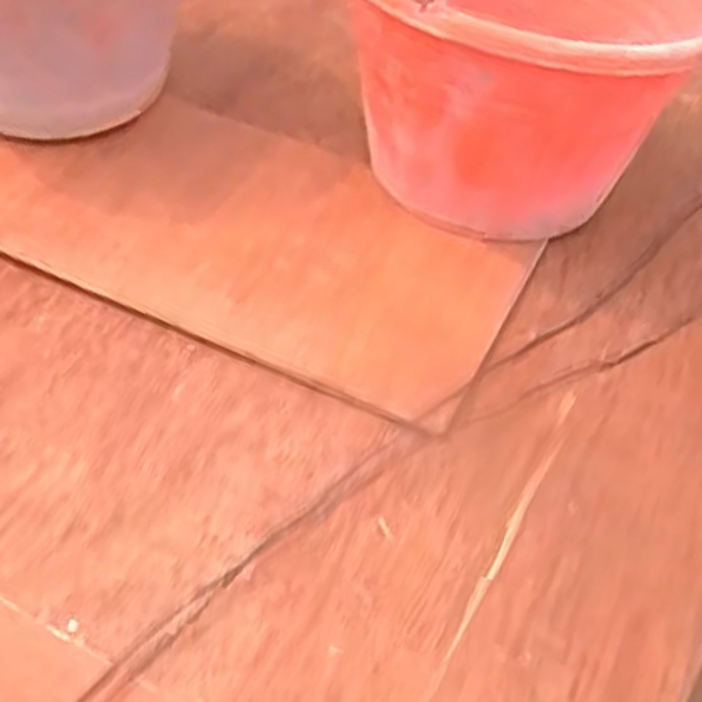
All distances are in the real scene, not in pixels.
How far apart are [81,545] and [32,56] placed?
0.313 metres

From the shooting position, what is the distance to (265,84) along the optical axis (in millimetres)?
869

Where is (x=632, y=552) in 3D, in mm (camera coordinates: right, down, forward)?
(145, 104, 573)

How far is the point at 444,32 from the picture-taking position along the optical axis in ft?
1.958

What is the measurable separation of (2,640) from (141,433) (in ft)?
0.453

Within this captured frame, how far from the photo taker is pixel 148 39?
0.703m

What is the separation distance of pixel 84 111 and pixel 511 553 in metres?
0.408

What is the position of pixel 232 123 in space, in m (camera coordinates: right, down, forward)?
(-0.087, -0.166, 0.796)

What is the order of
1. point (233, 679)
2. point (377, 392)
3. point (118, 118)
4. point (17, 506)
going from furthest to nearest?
point (118, 118) > point (377, 392) > point (17, 506) > point (233, 679)

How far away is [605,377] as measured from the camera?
2.153 feet

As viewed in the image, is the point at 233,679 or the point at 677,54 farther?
the point at 677,54

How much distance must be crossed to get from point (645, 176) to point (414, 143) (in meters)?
0.191

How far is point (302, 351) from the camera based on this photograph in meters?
0.642

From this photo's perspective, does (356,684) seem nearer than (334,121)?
Yes

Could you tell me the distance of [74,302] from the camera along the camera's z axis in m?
0.661

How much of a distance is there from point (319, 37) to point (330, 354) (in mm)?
373

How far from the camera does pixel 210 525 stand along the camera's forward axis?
0.558 m

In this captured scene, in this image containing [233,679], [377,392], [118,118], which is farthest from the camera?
[118,118]

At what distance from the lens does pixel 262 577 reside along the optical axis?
541 mm

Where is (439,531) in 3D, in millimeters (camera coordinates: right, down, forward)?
(45, 93, 567)

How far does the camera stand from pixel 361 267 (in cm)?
69.7

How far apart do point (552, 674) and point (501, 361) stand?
193mm

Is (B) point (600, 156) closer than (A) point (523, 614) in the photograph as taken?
No
